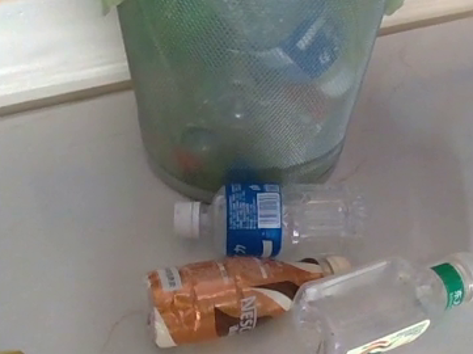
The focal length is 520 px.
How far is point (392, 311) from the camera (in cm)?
37.3
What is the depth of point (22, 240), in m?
0.451
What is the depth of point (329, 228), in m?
0.431
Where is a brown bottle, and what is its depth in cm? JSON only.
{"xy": [207, 300], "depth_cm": 35.9}
